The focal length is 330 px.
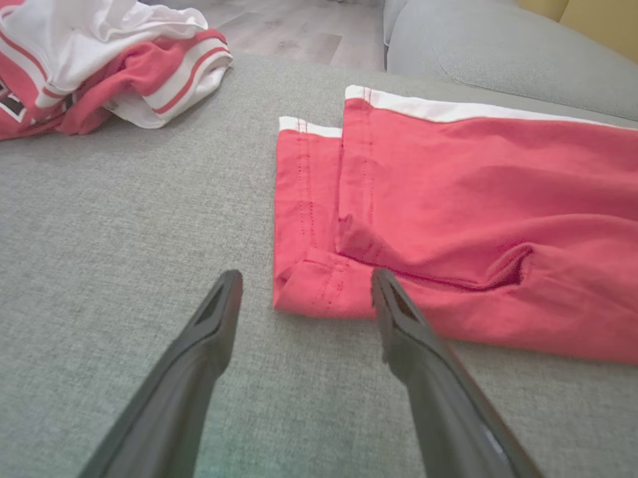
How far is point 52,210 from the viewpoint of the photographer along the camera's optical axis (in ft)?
0.49

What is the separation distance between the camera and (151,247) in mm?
141

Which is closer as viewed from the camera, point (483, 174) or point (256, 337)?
point (256, 337)

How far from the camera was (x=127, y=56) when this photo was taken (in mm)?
191

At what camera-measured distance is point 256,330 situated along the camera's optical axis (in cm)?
12.1

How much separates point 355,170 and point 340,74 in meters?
0.20

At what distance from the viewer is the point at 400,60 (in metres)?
0.95

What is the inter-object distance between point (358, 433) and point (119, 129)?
21.8 cm

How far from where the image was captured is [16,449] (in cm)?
9.1

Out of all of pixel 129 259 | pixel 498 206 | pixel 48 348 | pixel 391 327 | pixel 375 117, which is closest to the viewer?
pixel 391 327

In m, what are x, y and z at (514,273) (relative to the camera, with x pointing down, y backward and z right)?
(0.014, -0.134, 0.079)

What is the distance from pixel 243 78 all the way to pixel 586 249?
278 millimetres

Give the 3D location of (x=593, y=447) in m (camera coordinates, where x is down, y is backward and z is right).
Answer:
(0.071, -0.106, 0.094)

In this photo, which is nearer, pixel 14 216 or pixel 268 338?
pixel 268 338

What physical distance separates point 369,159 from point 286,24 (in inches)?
93.69

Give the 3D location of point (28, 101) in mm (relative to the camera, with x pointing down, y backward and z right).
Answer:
(-78, -173, -163)

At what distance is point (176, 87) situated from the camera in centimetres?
20.1

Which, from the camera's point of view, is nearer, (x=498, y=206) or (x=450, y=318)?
(x=450, y=318)

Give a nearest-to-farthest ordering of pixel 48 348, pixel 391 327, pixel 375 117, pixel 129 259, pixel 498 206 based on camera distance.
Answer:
pixel 391 327 → pixel 48 348 → pixel 129 259 → pixel 498 206 → pixel 375 117

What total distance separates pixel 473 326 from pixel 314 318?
0.06 metres

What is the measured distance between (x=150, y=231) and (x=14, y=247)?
60 millimetres

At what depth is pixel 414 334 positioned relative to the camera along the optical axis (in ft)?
0.26

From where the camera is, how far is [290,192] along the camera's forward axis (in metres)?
0.16
